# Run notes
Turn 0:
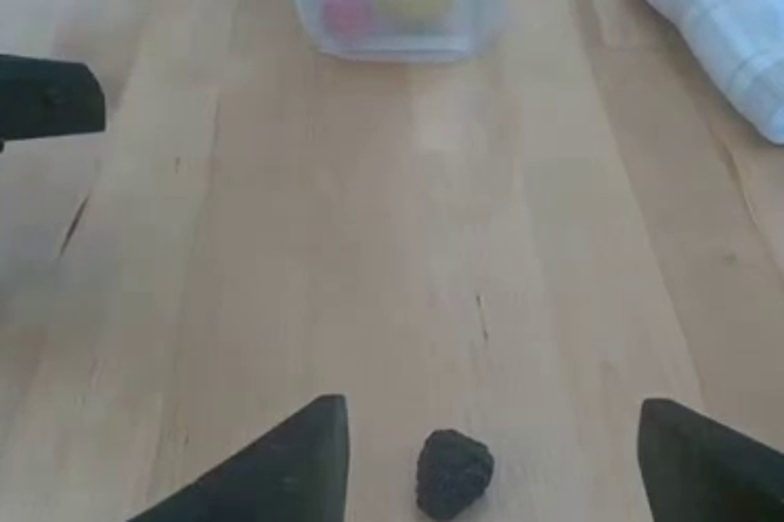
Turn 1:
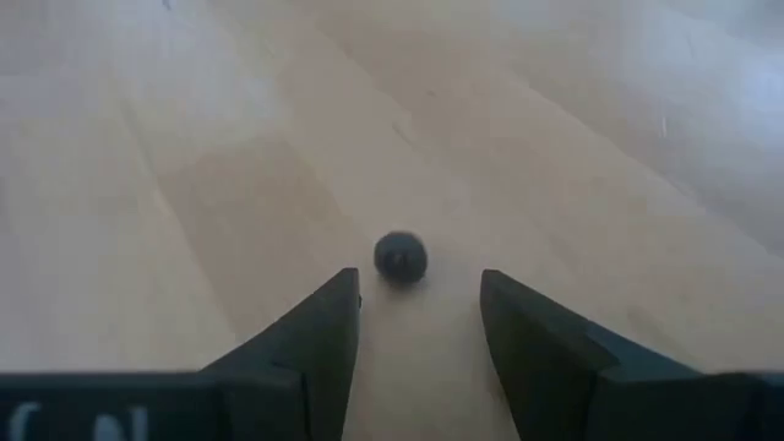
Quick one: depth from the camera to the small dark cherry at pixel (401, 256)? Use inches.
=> About 4.5 inches.
